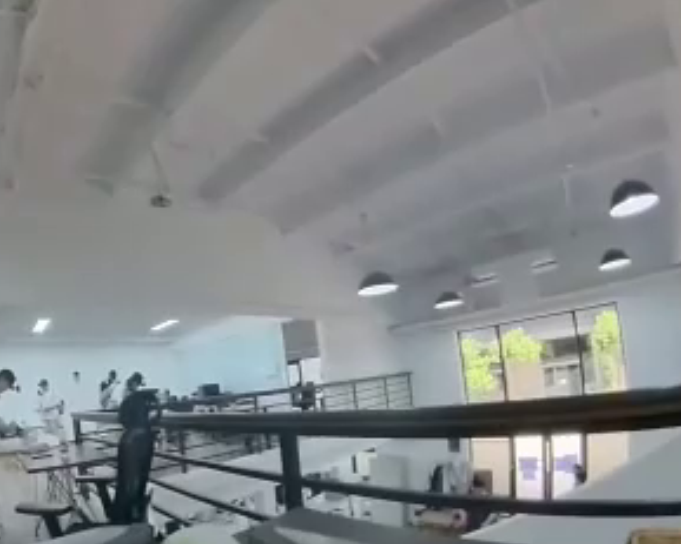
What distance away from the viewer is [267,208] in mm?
5601

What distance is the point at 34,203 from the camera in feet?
9.488

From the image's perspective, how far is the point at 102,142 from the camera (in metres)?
3.019

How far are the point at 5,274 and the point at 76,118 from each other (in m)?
1.689

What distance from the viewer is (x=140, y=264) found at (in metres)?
3.846

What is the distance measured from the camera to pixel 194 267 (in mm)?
4493

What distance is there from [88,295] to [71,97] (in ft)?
6.718

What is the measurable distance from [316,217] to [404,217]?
4.871 feet

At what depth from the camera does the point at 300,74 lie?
3.370 meters

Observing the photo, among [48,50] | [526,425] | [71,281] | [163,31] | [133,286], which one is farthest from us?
[133,286]

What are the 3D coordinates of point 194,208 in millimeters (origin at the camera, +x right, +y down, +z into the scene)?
(-1964, -959, 4730)

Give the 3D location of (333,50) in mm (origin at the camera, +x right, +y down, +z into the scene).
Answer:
(48, -2007, 3200)

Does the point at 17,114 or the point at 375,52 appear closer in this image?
the point at 17,114

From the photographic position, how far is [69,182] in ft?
10.702

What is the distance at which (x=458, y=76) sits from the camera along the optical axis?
3.792 m

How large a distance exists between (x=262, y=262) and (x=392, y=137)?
2.528 meters

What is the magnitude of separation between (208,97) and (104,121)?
3.344ft

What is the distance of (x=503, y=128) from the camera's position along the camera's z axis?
14.179 feet

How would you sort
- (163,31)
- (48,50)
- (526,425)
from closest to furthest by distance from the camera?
(526,425) < (48,50) < (163,31)

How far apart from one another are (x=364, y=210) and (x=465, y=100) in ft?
7.405

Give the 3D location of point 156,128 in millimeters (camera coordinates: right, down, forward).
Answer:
(-1602, -1438, 3019)

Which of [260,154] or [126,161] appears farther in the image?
[260,154]

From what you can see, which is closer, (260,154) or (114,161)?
(114,161)
